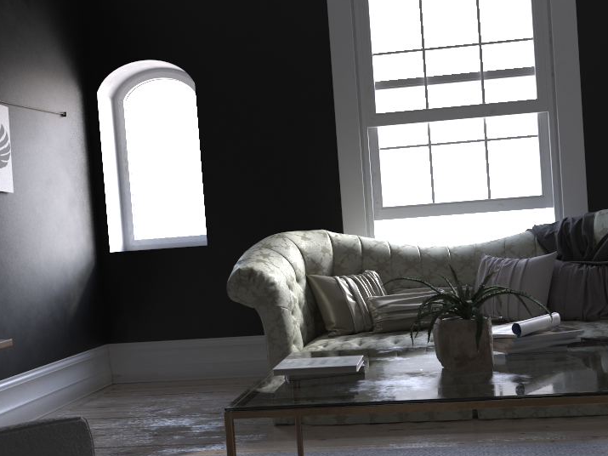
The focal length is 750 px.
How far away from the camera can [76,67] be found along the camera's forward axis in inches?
245

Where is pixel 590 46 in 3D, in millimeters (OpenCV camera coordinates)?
(2161, -1369, 5638)

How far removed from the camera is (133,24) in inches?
247

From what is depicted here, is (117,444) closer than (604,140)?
Yes

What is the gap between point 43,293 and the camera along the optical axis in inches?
213

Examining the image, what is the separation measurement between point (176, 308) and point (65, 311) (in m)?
0.89

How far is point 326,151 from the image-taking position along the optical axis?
19.7 ft

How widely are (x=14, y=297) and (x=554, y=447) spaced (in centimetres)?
351

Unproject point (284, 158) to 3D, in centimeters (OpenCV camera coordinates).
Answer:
(-15, -55, 606)

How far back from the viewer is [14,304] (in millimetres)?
5043

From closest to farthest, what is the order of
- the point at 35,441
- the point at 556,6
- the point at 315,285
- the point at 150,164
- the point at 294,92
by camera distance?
the point at 35,441 → the point at 315,285 → the point at 556,6 → the point at 294,92 → the point at 150,164

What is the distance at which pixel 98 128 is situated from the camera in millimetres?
6329

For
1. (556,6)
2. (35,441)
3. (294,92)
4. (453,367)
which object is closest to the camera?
(35,441)

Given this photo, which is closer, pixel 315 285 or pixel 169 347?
pixel 315 285

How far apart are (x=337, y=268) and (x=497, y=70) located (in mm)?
1976

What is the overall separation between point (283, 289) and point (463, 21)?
2664 millimetres

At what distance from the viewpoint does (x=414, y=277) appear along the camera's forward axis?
516 centimetres

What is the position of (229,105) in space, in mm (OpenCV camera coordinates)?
(-595, -981, 6136)

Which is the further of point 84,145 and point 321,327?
point 84,145

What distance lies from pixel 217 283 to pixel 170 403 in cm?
119

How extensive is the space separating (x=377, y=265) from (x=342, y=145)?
1.11 meters

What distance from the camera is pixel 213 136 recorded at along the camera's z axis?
20.2 feet

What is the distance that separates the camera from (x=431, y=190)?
19.1 feet
